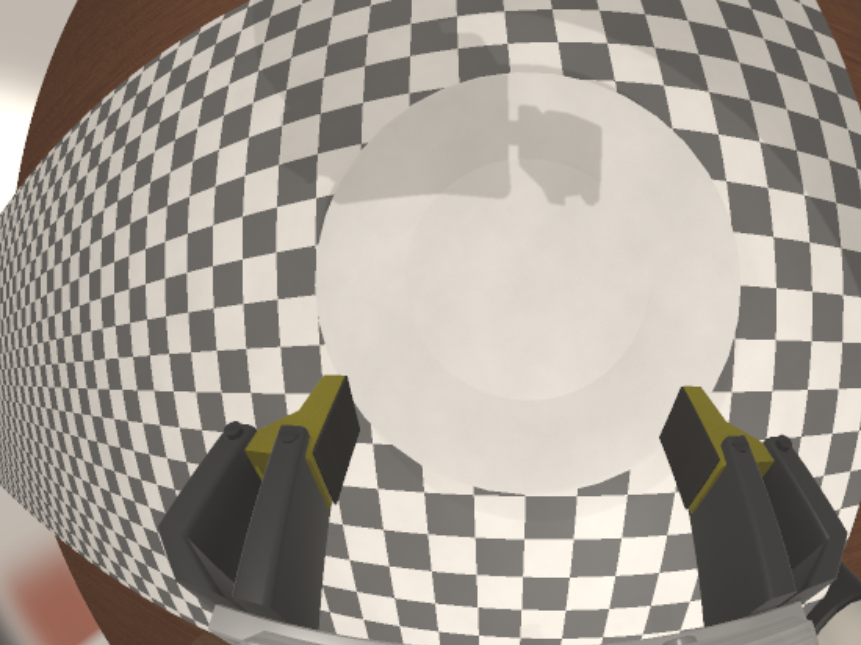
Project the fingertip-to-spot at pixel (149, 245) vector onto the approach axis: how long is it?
18.3 cm
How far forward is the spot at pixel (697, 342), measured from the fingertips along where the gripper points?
8.9 cm
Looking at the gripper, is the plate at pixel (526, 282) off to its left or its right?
Right
